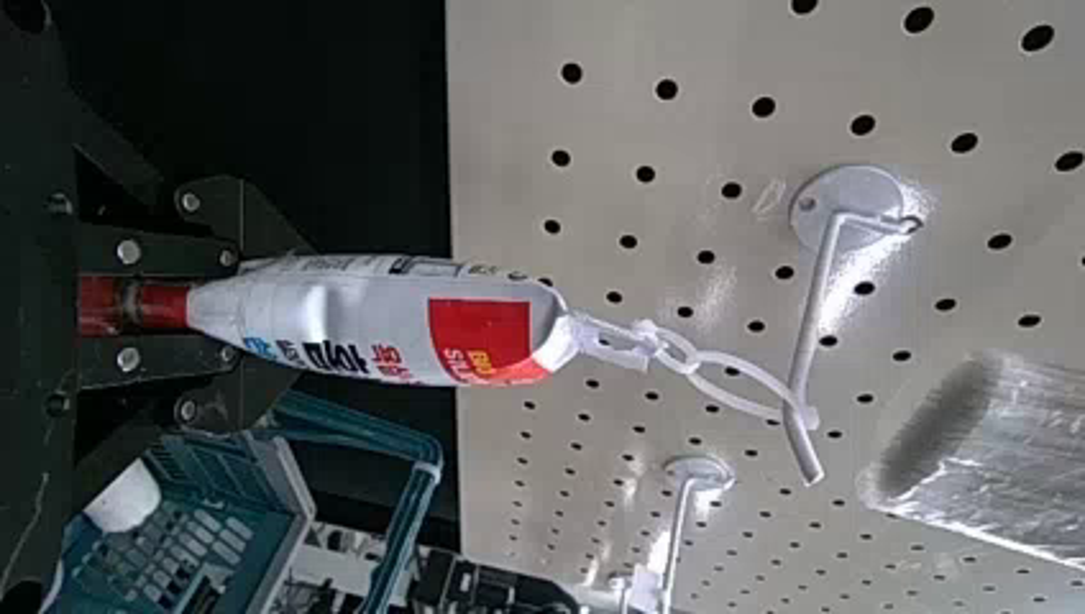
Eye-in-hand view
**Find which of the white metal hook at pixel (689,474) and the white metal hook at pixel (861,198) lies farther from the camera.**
It's the white metal hook at pixel (689,474).

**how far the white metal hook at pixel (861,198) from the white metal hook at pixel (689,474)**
Looks like 180 millimetres.

